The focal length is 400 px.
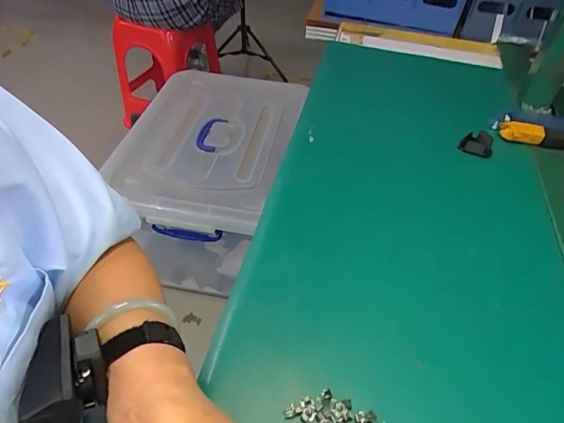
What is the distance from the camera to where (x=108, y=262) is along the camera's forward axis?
31.0 centimetres

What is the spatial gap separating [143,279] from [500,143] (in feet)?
1.570

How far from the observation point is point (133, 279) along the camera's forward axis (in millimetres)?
307

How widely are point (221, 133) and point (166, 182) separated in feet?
0.787

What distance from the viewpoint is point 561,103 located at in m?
0.728

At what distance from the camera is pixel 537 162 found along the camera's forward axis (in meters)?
0.498

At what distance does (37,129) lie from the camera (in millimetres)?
288

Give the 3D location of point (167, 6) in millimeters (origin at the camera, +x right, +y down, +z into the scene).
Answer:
(-392, -705, 1360)

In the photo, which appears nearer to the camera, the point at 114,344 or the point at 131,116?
the point at 114,344

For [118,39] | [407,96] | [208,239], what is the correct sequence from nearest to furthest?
[407,96] → [208,239] → [118,39]

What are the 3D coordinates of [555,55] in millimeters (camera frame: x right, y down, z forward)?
(356, -203, 516)

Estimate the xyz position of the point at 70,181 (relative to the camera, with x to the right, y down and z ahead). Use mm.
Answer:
(-161, -23, 302)

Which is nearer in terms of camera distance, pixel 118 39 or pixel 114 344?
pixel 114 344

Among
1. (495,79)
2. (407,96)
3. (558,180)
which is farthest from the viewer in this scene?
(407,96)

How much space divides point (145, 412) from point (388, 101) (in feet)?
2.665

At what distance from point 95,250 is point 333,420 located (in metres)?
0.220

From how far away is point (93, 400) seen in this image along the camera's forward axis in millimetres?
238

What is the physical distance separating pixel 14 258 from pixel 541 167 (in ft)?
1.808

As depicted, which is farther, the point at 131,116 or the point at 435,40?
the point at 131,116

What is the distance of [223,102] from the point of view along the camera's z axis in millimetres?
1283

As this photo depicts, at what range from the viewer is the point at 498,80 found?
2.382ft

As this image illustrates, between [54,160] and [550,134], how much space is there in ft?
1.837

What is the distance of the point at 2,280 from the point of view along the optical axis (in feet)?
0.752
